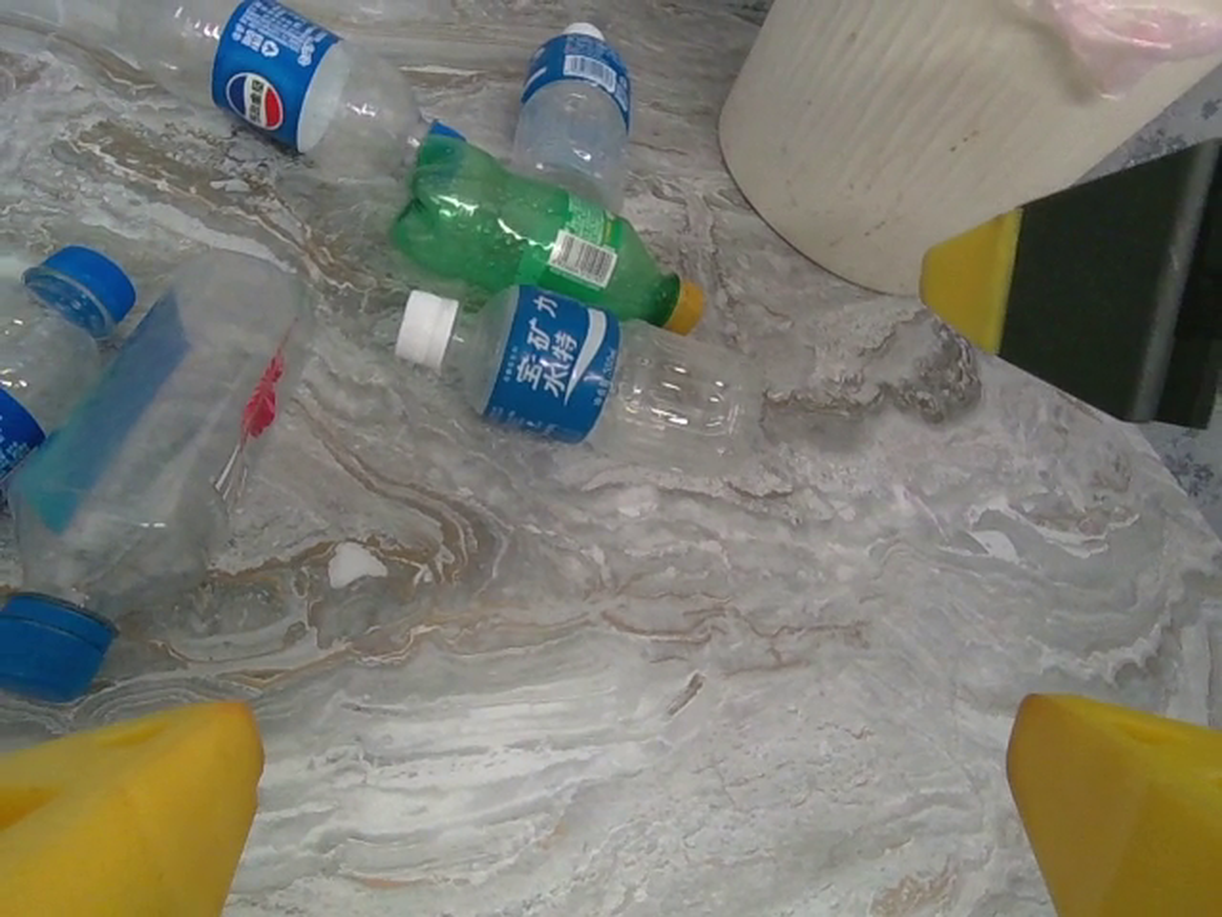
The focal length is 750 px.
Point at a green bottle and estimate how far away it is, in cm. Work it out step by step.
Location: (489, 228)
Edges: (410, 188), (694, 325)
Size in pixels = √((694 − 410)² + (325 − 188)²) = 315 px
Physical size ≈ 15.6 cm
Distance from the camera = focal length × physical size / size in pixels = 750 × 15.6 / 315 = 37.1 cm
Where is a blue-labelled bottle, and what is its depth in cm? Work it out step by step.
Location: (545, 363)
Edges: (560, 440), (599, 310)
Size in pixels = √((599 − 560)² + (440 − 310)²) = 136 px
Physical size ≈ 5.8 cm
Distance from the camera = focal length × physical size / size in pixels = 750 × 5.8 / 136 = 32.0 cm
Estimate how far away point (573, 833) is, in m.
0.277
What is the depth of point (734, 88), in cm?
52.6
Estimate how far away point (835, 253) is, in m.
0.500
